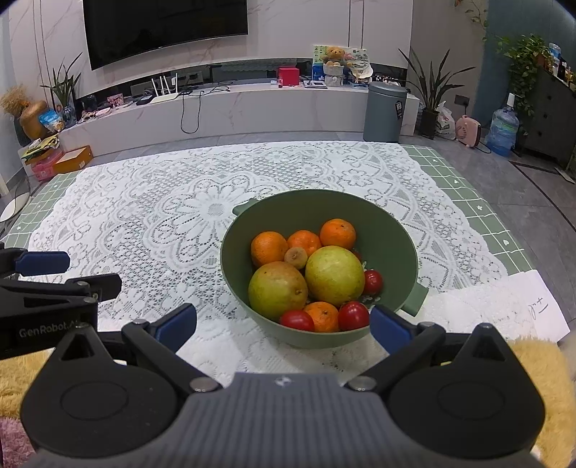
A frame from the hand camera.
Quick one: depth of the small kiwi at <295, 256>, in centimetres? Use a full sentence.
The small kiwi at <295, 256> sits 30.0cm from the camera.

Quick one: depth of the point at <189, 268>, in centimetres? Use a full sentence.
The point at <189, 268> sits 35.3cm from the camera.

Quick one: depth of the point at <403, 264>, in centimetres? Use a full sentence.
The point at <403, 264> sits 27.0cm from the camera.

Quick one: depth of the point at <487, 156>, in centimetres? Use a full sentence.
The point at <487, 156> sits 165.9cm from the camera.

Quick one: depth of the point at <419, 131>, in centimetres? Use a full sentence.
The point at <419, 131> sits 179.1cm from the camera.

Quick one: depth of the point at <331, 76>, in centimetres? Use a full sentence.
The point at <331, 76> sits 161.2cm from the camera.

